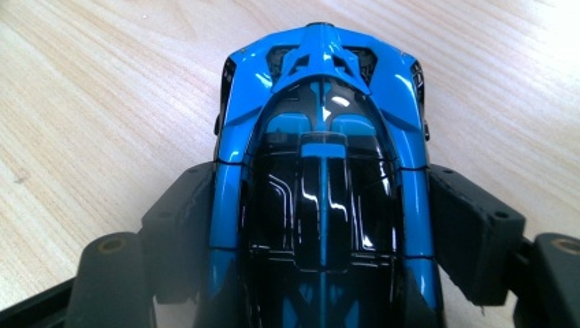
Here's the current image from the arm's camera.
Question: Tell me the distance from the viewpoint to the toy car at x=322, y=185. Report lengths in millimetres. Roughly is fine. Just the number.
Answer: 74

Question: How far from the camera would you say pixel x=532, y=198 is? Report lengths in millimetres. Roughly is fine. Just the number.
Answer: 107

Question: Report the point-to-point distance between the toy car at x=322, y=185 and pixel x=532, y=198. Report lengths in millimetres. Roughly is fine. Just the number.
Answer: 88

Question: Judge whether pixel x=156, y=263 lies more than 140 mm away from the camera. Write 1 for yes and 0 for no.
Answer: 0

Question: Pixel x=293, y=74 is how far from the camera? Report lengths in millimetres. Roughly is fine. Just the number.
Answer: 84

Question: Tell me the distance from the viewpoint to pixel x=575, y=122. Report lengths in millimetres. Roughly is fine. Just the number.
Answer: 118

Question: How far away from the viewer does pixel x=379, y=264 sit? Report lengths in millimetres. Roughly is fine. Just the number.
Answer: 72

Question: Tell me the distance between the camera and pixel x=463, y=30. Report lengths in millimetres. Roughly is fine. Just the number.
Answer: 134

